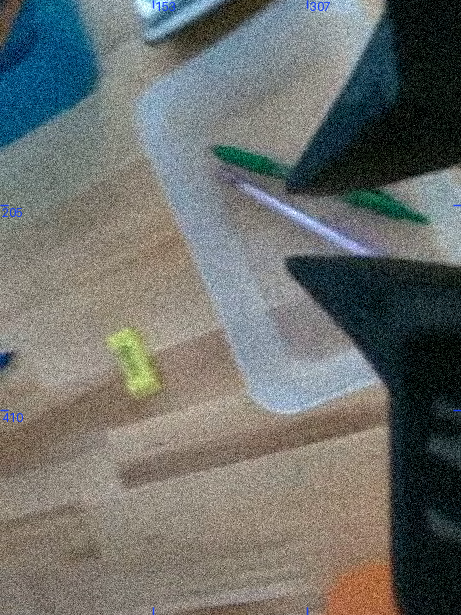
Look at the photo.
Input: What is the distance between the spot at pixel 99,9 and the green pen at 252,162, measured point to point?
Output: ~180 mm
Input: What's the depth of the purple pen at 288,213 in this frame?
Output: ~258 mm
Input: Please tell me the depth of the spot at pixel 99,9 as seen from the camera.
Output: ~292 mm
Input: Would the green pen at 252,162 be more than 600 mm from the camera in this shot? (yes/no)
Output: no
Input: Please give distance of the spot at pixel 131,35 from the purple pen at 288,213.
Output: ~183 mm
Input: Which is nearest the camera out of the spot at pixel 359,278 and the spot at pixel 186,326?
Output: the spot at pixel 359,278
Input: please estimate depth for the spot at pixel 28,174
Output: ~326 mm
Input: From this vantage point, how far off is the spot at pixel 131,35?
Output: ~286 mm
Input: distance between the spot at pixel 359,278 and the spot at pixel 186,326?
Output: ~233 mm
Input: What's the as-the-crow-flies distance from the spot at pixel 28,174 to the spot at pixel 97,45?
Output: ~116 mm
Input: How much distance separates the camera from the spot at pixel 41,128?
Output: ~318 mm
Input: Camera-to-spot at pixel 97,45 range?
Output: ~296 mm
